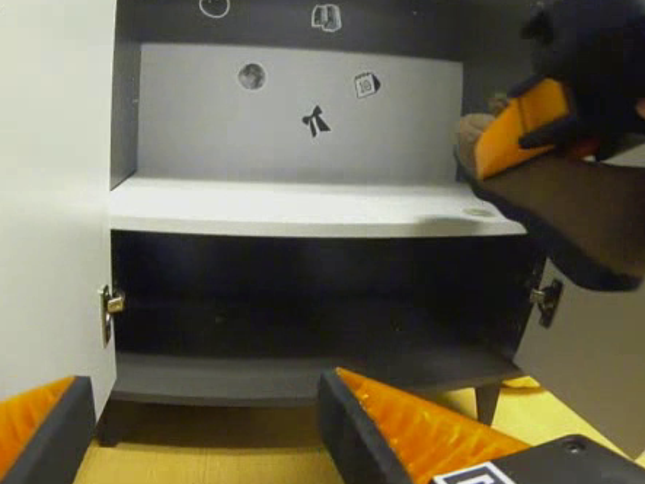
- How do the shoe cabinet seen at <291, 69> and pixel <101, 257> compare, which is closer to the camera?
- pixel <101, 257>
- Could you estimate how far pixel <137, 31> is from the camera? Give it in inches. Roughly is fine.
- roughly 20 inches
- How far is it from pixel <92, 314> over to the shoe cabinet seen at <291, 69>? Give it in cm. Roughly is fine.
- roughly 47 centimeters
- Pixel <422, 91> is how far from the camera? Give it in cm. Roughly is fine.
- roughly 68 centimeters
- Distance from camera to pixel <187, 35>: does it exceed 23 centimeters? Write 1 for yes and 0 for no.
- 1
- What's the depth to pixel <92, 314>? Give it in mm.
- roughly 326 millimeters
